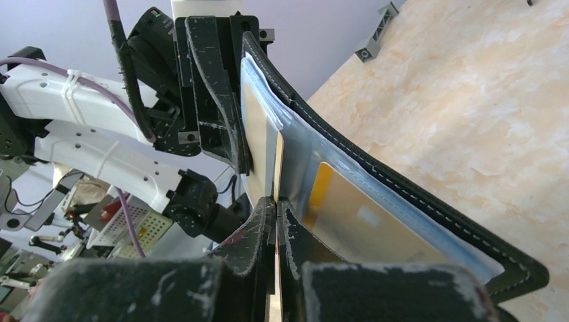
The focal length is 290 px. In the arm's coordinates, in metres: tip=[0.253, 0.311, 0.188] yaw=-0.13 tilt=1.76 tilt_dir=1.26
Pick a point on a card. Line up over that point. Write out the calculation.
Card: at (278, 161)
Where the gripper would land: below the picture
Gap right in the picture ≈ 0.017 m
Gap up in the picture ≈ 0.002 m
Picture right, in the arm's axes = (cos(yaw), sin(yaw)) = (cos(-0.13), sin(-0.13)) = (0.992, -0.130)
Picture up, in the arm's axes = (-sin(yaw), cos(yaw)) = (0.130, 0.992)
Move = gap right × picture right + gap up × picture up = 0.017 × (0.992, -0.130) + 0.002 × (0.130, 0.992) = (0.017, 0.000) m
New position = tip + move = (0.253, 0.311) + (0.017, 0.000) = (0.270, 0.311) m
Distance to move = √(0.017² + 0.000²) = 0.017 m
Lined up to begin with (within 0.02 m)? 0.017 < 0.02, so yes
